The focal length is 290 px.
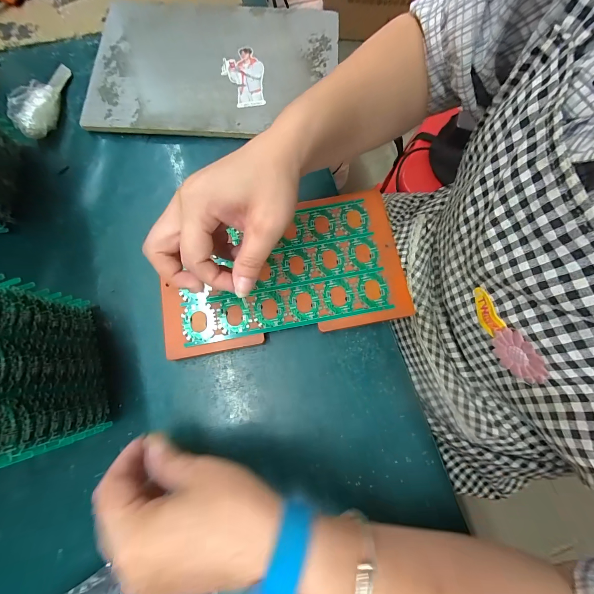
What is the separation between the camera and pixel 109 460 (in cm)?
25.8

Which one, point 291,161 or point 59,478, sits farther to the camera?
point 59,478

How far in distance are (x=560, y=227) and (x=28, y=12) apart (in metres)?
0.622

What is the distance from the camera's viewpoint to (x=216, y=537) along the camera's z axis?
0.152 metres

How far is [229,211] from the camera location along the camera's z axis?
0.617 ft

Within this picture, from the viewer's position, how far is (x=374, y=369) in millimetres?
277

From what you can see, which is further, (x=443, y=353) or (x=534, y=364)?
(x=443, y=353)

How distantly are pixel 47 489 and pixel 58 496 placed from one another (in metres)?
0.012

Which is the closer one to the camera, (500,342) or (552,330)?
(552,330)

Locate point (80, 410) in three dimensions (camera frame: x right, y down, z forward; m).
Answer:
(-0.172, 0.090, 0.228)

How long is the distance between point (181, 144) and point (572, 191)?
363 mm

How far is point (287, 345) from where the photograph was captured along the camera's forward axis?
28.5cm

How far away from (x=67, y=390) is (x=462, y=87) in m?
0.397

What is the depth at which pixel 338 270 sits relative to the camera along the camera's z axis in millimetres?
287

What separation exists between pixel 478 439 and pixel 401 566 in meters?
0.174

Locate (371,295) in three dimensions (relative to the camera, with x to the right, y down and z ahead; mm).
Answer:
(73, -1, 280)

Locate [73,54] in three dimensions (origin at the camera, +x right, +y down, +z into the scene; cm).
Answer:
(-28.3, -30.8, 36.6)

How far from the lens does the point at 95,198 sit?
0.320m

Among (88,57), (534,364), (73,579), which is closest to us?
(534,364)

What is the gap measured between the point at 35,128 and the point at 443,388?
523 millimetres

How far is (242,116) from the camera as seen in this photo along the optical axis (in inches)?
13.34

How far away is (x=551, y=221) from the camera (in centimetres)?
15.8

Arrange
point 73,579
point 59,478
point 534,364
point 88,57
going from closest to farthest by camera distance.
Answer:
1. point 534,364
2. point 73,579
3. point 59,478
4. point 88,57
